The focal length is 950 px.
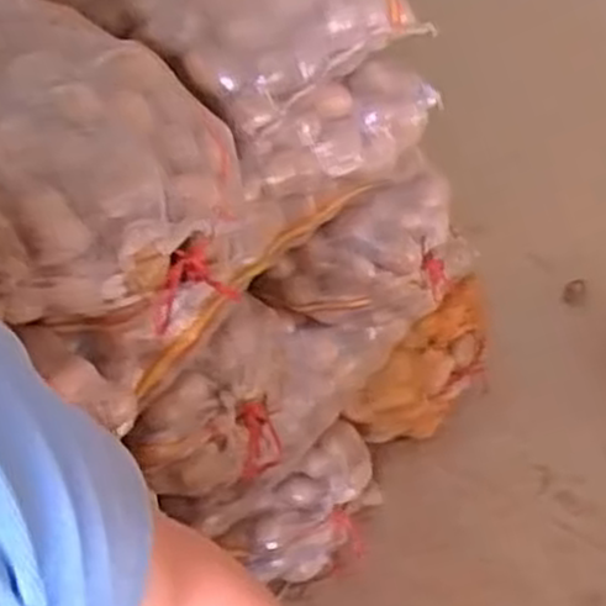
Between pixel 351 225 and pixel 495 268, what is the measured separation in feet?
2.614

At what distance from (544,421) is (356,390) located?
39.1 cm

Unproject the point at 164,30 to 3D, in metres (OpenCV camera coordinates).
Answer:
(-0.147, -0.297, 1.078)

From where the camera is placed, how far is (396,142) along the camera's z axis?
4.200ft

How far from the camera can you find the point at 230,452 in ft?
4.028

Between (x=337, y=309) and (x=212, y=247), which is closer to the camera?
(x=212, y=247)

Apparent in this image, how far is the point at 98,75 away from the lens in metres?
0.958

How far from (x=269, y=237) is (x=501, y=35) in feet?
2.827

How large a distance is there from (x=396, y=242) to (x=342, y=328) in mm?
197

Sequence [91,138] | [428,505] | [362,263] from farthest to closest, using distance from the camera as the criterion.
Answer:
[428,505] → [362,263] → [91,138]

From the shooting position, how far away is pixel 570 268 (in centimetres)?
199.1

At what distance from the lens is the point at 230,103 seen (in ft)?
3.490

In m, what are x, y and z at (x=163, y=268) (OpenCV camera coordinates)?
(-0.131, -0.033, 0.938)

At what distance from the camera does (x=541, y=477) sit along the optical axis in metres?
1.642

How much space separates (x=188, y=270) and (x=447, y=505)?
0.846 m

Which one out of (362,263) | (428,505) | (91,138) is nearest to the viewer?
(91,138)

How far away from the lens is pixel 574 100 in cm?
187.5

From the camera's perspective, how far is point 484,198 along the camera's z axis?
1.987 metres

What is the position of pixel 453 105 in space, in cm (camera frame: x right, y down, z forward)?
(30.1, -39.5, 187.9)

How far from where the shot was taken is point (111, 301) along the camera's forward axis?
3.050ft

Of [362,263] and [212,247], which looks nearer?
[212,247]

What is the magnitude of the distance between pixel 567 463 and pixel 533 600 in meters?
0.259
